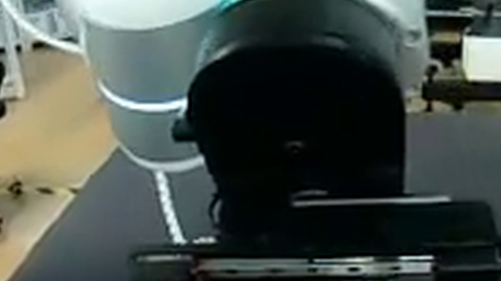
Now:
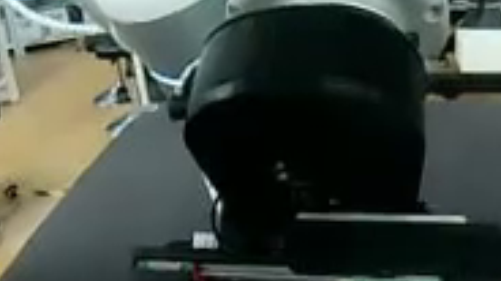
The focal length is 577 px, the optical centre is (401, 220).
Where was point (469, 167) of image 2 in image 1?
[474, 176]
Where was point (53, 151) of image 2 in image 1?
[58, 149]
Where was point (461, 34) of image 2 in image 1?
[469, 41]
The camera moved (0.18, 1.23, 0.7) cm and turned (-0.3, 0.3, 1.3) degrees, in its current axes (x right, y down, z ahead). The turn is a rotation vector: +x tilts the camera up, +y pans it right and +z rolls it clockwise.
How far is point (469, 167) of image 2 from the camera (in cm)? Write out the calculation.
Match in image 1: (474, 176)
Lens distortion: small
Without the rotation = (474, 176) rotated by (0.3, -0.3, -1.3) degrees = (470, 171)
Disparity in y = 171 − 167 = 4 px, too small to triangulate
Depth ≈ 65.6 cm
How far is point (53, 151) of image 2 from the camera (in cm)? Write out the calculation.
Match in image 1: (58, 149)
Lens distortion: too large to triangulate
Depth ≈ 243.5 cm
